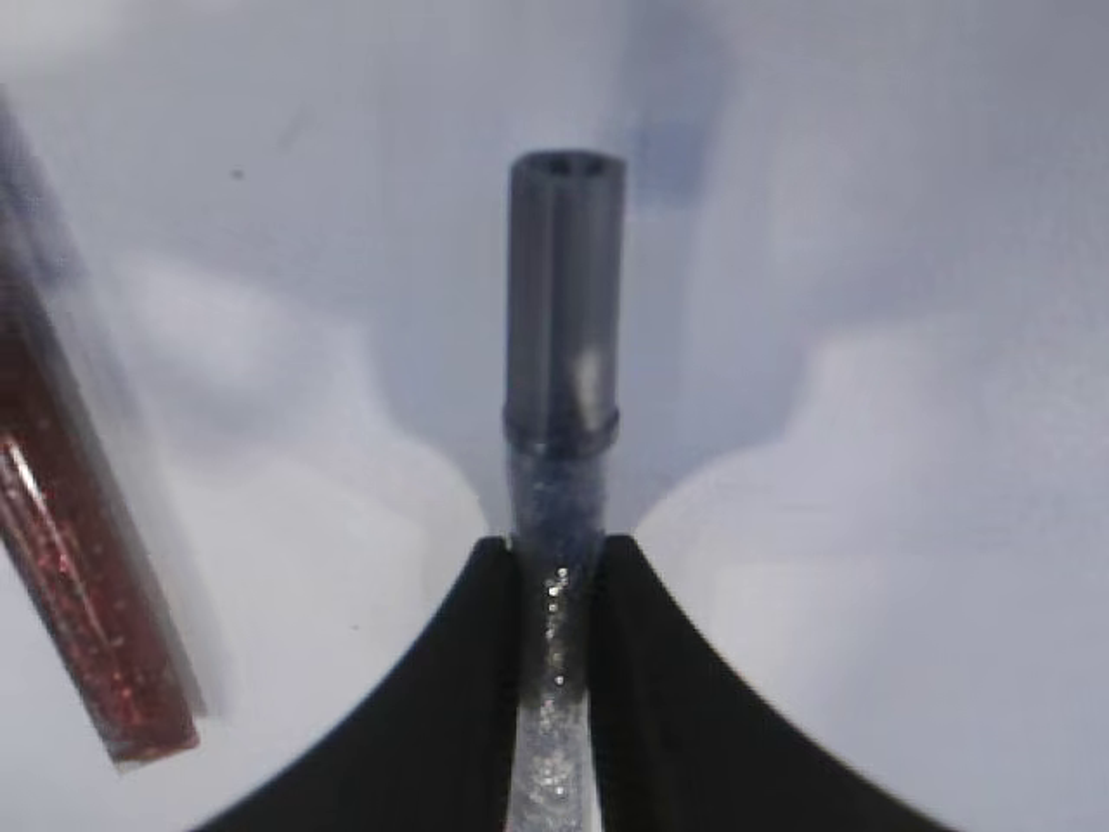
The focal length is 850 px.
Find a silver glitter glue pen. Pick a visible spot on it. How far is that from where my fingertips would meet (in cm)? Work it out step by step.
Where the fingertips would meet: at (550, 561), depth ≈ 12.1 cm
Silver glitter glue pen: at (567, 191), depth ≈ 8.8 cm
Ahead = object depth − fingertip depth = 8.8 − 12.1 = -3.3 cm
Right of the fingertips ≈ 0.2 cm
Down from the fingertips ≈ -4.5 cm
Total distance = √(ahead² + right² + down²) = √((-3.3)² + 0.2² + (-4.5)²) = 5.6 cm
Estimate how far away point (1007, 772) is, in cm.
15.8
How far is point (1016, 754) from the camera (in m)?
0.156
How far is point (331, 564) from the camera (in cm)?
13.9
